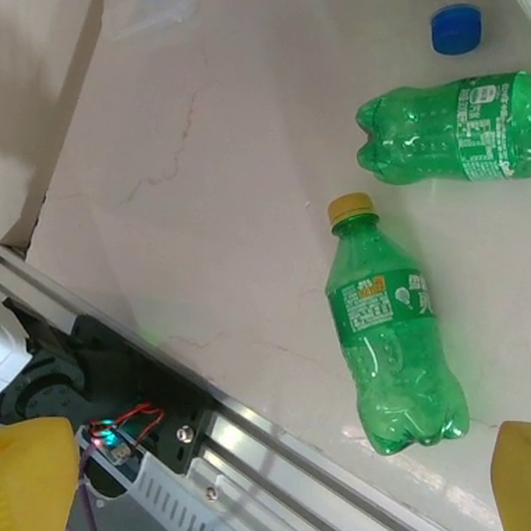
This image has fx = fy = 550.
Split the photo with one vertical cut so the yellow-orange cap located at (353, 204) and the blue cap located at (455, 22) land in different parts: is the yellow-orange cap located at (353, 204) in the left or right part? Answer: Left.
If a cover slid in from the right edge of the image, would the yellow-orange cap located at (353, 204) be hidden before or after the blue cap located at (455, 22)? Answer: After.
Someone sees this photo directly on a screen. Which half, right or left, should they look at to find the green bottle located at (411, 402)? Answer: Right.
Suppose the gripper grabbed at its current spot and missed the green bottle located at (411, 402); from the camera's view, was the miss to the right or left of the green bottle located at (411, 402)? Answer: Left.
